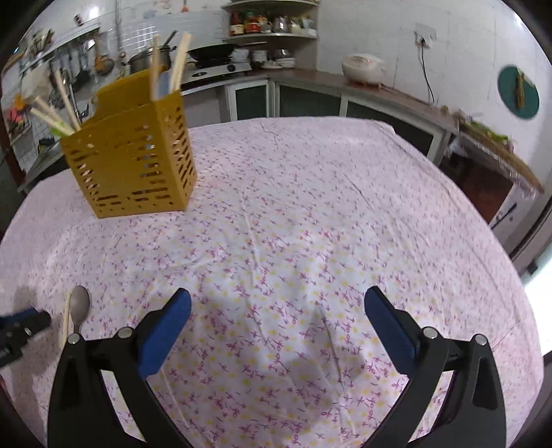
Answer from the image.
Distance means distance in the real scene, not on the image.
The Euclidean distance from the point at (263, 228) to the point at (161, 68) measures 23.3 centimetres.
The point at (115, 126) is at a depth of 14.7 centimetres.
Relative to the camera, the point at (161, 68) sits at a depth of 17.4 centimetres.
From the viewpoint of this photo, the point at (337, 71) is 128.5 centimetres away.
